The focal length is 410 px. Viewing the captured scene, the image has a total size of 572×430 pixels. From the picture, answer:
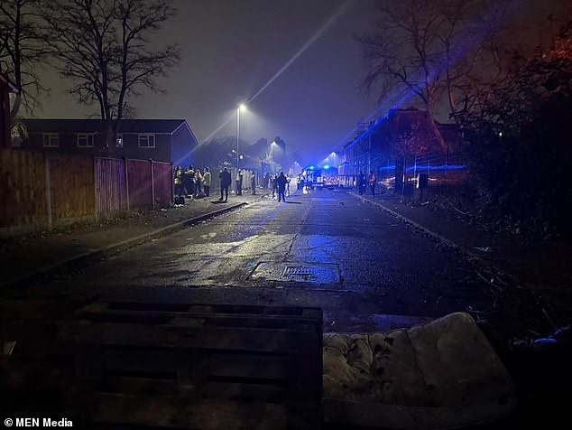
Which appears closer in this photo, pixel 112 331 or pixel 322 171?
pixel 112 331

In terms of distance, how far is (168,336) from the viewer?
2.14 metres

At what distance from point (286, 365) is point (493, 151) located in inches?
499

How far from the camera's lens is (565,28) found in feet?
33.7

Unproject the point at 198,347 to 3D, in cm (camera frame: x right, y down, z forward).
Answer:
(-45, 68, 211)

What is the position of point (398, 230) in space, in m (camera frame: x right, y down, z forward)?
(3.66, 0.51, 13.38)

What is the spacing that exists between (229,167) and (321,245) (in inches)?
1459

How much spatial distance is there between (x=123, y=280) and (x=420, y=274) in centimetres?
502

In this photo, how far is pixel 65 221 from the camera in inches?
463

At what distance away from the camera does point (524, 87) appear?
11109mm

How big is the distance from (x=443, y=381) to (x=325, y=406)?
71 centimetres

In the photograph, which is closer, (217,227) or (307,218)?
(217,227)

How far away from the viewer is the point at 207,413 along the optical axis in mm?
2076

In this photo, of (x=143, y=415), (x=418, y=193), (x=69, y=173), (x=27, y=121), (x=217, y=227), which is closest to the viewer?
(x=143, y=415)

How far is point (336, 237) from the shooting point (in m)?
11.8

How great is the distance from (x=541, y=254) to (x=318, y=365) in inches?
315

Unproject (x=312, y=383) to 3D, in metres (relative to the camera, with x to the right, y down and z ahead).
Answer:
(0.13, 0.84, 2.04)

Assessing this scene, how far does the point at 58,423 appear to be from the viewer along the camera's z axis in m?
2.20

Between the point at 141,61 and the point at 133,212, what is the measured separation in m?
23.4

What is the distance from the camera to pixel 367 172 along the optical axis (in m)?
52.4

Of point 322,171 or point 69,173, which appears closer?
point 69,173

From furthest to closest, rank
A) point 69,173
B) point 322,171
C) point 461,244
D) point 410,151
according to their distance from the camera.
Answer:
point 322,171 → point 410,151 → point 69,173 → point 461,244

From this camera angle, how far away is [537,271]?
6.84 m
